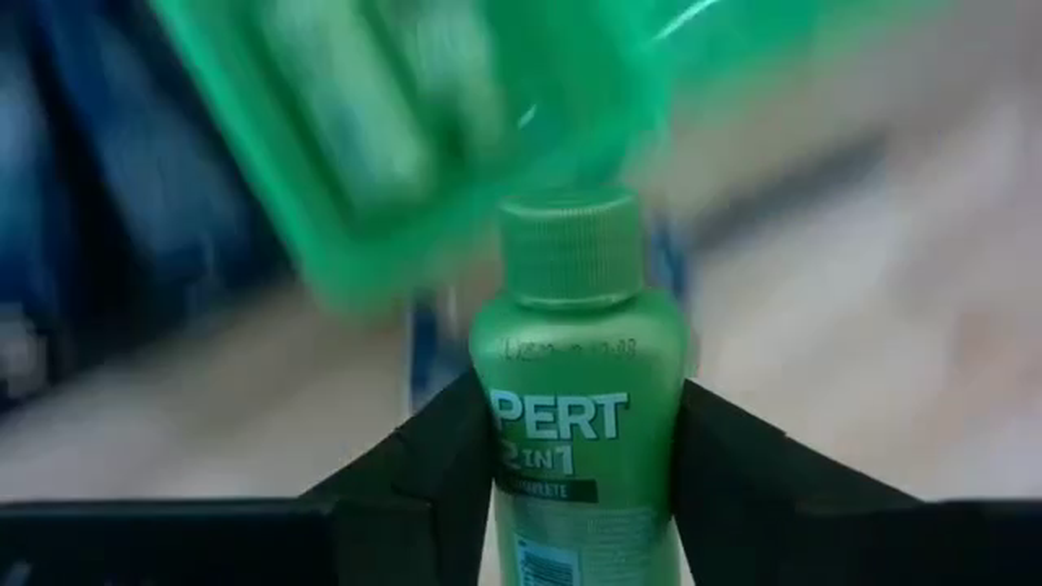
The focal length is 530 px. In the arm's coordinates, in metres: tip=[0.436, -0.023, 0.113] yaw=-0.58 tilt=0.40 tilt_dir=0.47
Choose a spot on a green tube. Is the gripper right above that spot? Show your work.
Green tube: pixel (573, 409)
Spot straight below the gripper: (574, 389)
Gap right in the picture ≈ -0.008 m
Gap up in the picture ≈ 0.002 m
Picture right, in the arm's axes = (cos(yaw), sin(yaw)) = (cos(-0.58), sin(-0.58)) = (0.836, -0.548)
Picture up, in the arm's axes = (-sin(yaw), cos(yaw)) = (0.548, 0.836)
Move = gap right * picture right + gap up * picture up = -0.008 * (0.836, -0.548) + 0.002 * (0.548, 0.836) = (-0.006, 0.006) m
Goal = tip + move = (0.436, -0.023) + (-0.006, 0.006) = (0.430, -0.017) m
Distance to move = sqrt((-0.006)^2 + 0.006^2) = 0.008 m
Lined up (within 0.02 m)? 0.008 < 0.02, so yes
